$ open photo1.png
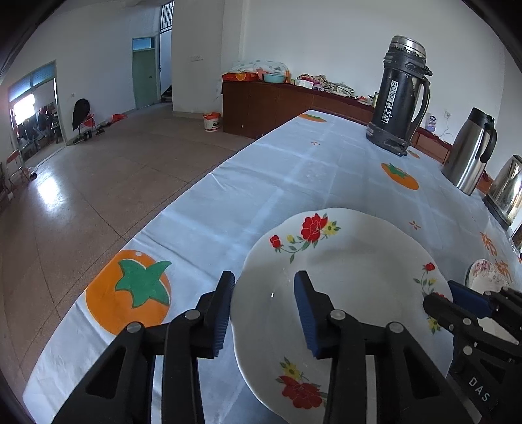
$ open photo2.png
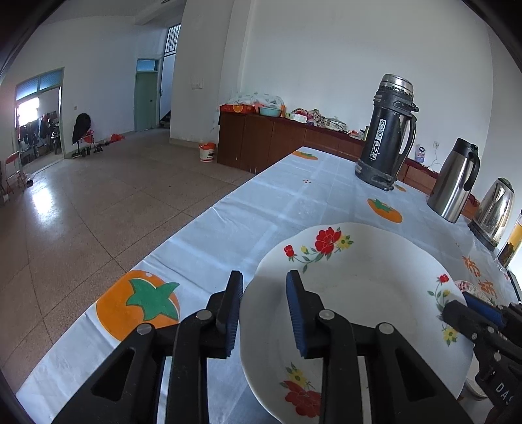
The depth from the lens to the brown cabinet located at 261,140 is 90.9 inches.
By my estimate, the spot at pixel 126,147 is 124.9 inches from the camera.
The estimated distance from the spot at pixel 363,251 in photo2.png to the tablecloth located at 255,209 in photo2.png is 7.0 inches.
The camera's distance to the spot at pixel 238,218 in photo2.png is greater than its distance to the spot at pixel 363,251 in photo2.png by 4.5 inches.
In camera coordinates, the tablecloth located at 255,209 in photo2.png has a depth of 11.7 inches.
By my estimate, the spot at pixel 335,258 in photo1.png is 6.2 inches from the camera.
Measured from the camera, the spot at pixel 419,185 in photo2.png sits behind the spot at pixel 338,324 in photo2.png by 64.4 inches.
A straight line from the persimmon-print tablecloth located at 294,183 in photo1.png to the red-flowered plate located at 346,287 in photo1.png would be 5.9 inches long.
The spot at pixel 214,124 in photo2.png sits 107.7 inches from the camera.
